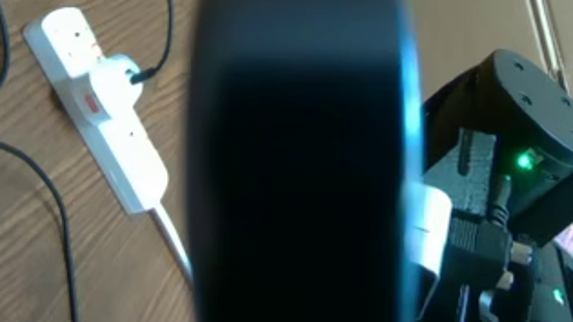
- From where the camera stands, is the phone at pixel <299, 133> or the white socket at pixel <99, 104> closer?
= phone
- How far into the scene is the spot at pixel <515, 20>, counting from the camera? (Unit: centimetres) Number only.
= 78.7
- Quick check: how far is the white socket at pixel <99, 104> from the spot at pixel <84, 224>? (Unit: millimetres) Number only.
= 109
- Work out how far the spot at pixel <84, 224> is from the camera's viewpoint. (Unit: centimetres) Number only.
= 54.1
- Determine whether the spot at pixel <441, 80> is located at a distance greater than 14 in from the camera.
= yes
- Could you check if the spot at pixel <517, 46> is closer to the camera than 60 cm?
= no
